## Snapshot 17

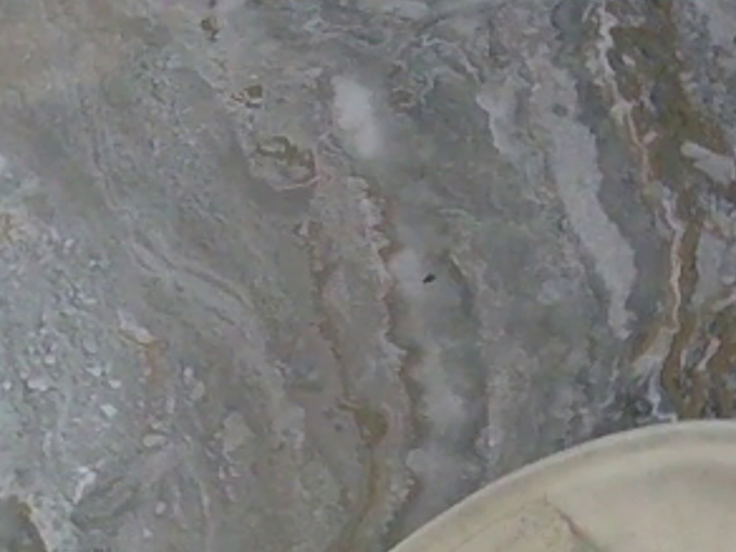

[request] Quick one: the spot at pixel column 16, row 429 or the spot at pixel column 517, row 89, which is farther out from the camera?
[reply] spot at pixel column 517, row 89
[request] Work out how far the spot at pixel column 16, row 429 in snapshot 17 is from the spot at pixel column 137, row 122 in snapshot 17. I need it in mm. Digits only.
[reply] 105
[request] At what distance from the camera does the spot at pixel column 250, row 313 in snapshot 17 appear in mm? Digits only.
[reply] 261
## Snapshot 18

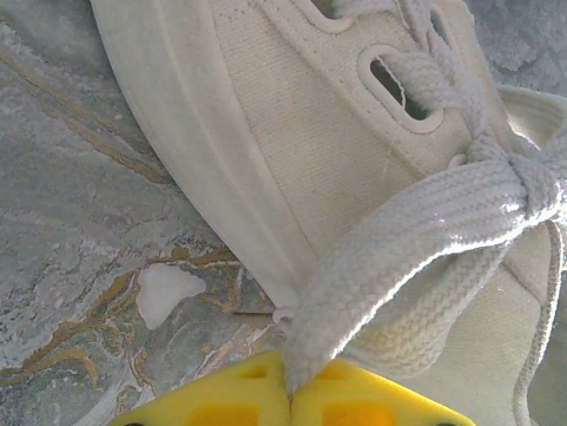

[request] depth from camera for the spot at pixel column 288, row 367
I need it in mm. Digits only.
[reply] 80
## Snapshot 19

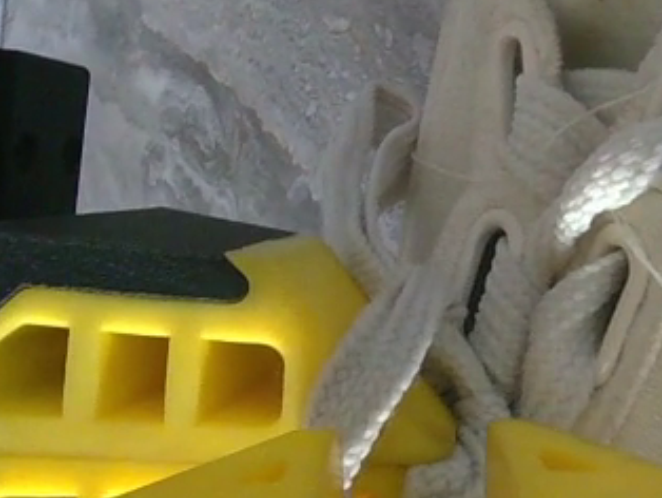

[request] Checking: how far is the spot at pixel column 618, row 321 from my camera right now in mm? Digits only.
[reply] 99
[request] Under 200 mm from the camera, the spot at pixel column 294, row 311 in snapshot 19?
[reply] Yes
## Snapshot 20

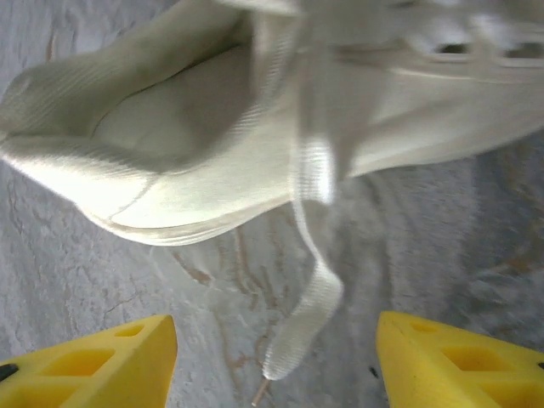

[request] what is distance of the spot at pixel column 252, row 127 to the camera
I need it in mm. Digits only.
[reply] 97
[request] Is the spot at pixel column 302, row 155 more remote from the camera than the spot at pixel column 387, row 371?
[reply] Yes
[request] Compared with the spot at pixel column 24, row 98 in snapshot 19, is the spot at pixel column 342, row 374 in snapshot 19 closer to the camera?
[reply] Yes
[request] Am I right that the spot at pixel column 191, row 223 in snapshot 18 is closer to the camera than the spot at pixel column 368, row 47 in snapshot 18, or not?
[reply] No
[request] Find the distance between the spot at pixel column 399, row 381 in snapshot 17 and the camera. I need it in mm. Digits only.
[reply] 246
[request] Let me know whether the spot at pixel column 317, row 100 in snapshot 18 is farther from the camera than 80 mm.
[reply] Yes
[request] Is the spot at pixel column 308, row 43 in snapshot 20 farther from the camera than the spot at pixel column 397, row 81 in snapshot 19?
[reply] No
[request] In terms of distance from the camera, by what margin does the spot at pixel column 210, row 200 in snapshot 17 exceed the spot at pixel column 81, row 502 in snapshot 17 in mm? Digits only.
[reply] 47
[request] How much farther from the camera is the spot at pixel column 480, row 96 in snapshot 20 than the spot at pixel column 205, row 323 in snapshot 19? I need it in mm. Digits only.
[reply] 23
